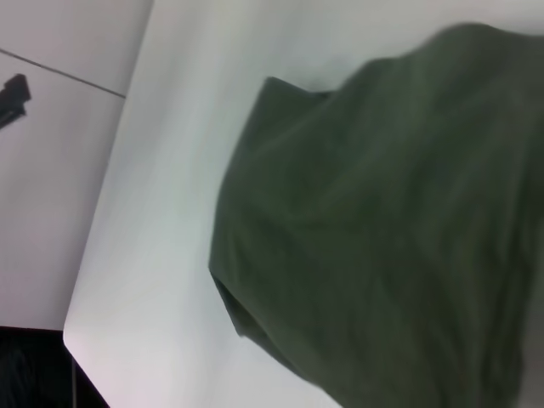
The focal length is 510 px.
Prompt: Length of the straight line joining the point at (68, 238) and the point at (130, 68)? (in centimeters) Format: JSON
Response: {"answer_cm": 29.4}

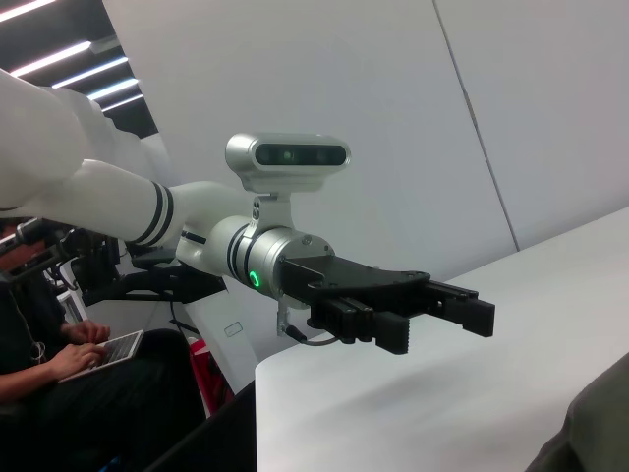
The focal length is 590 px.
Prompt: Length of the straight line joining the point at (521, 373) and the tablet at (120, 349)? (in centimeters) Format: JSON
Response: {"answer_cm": 156.6}

